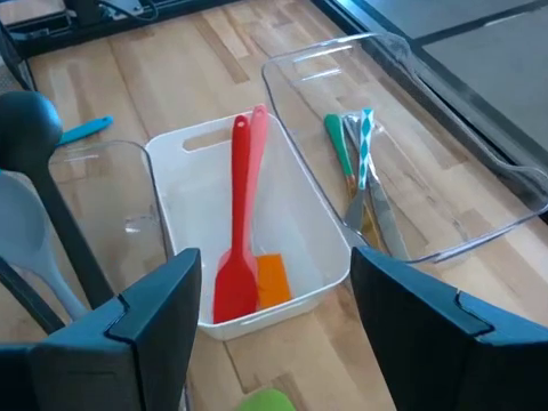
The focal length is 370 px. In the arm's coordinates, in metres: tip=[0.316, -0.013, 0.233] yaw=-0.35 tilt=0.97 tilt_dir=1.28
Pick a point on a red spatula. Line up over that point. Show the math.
Red spatula: pixel (235, 285)
Spot straight below the gripper: (283, 390)
Error right in the image ~ -0.041 m
Error up in the image ~ 0.085 m
Image right, in the arm's axes = (cos(yaw), sin(yaw)) = (cos(-0.35), sin(-0.35)) = (0.939, -0.343)
Image up, in the arm's axes = (-sin(yaw), cos(yaw)) = (0.343, 0.939)
Move = error right * image right + error up * image up = -0.041 * (0.939, -0.343) + 0.085 * (0.343, 0.939) = (-0.009, 0.094) m
New position = tip + move = (0.316, -0.013) + (-0.009, 0.094) = (0.307, 0.081) m
Length of the move = sqrt((-0.009)**2 + 0.094**2) = 0.094 m
Lined up to begin with (within 0.02 m)? 0.094 >= 0.02, so no
